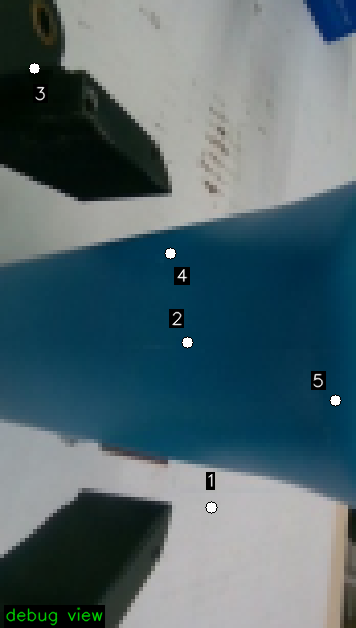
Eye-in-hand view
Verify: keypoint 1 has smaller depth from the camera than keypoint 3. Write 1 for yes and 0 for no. 0
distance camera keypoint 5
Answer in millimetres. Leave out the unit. 47
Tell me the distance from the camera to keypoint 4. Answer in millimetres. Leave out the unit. 66
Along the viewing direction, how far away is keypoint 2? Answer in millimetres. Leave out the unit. 59
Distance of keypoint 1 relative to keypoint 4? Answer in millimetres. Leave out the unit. 249
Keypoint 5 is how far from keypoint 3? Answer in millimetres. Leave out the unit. 59
